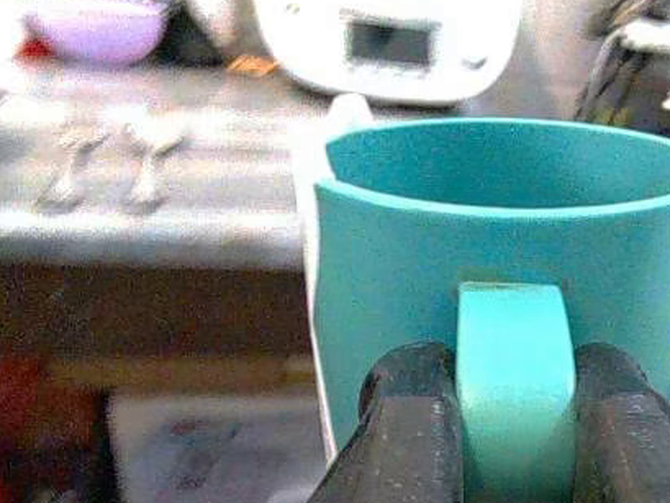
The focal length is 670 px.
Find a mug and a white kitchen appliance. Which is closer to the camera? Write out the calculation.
Mug: at (508, 241), depth ≈ 9.3 cm
White kitchen appliance: at (385, 25), depth ≈ 72.1 cm
Depths: 9.3 < 72.1
Closer: mug
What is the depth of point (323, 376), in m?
0.13
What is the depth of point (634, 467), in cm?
6.5
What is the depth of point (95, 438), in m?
0.96
